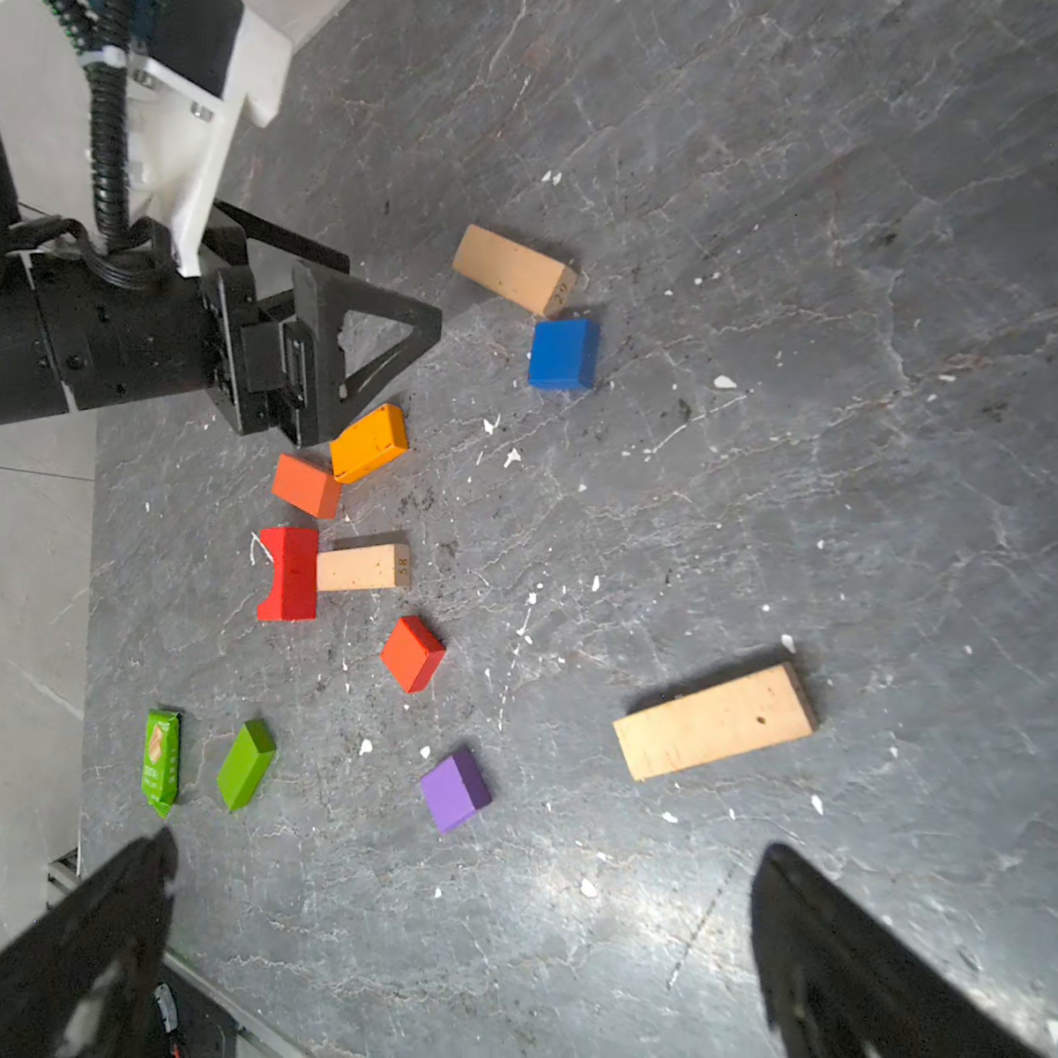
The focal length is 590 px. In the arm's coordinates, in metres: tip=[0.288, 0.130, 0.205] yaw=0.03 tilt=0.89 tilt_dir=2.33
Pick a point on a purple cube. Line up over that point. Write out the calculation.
Purple cube: at (453, 787)
Going straight down, the gripper lands at: (745, 726)
Offset right in the picture ≈ -0.147 m
Offset up in the picture ≈ -0.044 m
Picture right, in the arm's axes = (cos(yaw), sin(yaw)) = (cos(0.03), sin(0.03)) = (1.000, 0.030)
Picture up, in the arm's axes = (-sin(yaw), cos(yaw)) = (-0.030, 1.000)
Move = offset right * picture right + offset up * picture up = -0.147 * (1.000, 0.030) + (-0.044) * (-0.030, 1.000) = (-0.146, -0.048) m
Goal = tip + move = (0.288, 0.130) + (-0.146, -0.048) = (0.142, 0.082) m
Length of the move = sqrt((-0.146)^2 + (-0.048)^2) = 0.154 m
Already lined up (within 0.02 m)? 0.154 >= 0.02, so no
